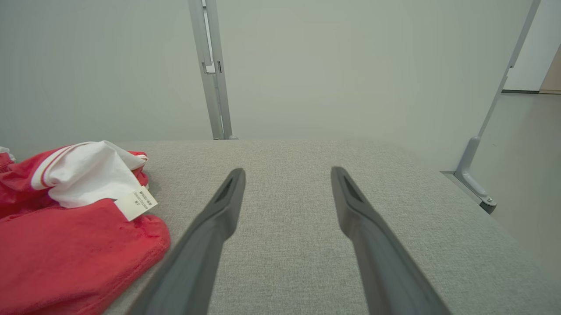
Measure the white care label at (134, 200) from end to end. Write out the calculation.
Real size ≈ 2.5 cm
Edges: (130, 193), (142, 213)
Apparent size = √((142 - 130)² + (213 - 193)²) = 23 px
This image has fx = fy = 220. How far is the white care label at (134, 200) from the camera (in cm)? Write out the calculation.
Depth = focal length × real size / apparent size = 220 × 2.5 / 23 = 23.9 cm
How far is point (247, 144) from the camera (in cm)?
47.1
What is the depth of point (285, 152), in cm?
43.0
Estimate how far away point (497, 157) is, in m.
1.206
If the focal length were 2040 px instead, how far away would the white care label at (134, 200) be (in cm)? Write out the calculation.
Depth = focal length × real size / apparent size = 2040 × 2.5 / 23 = 221.7 cm
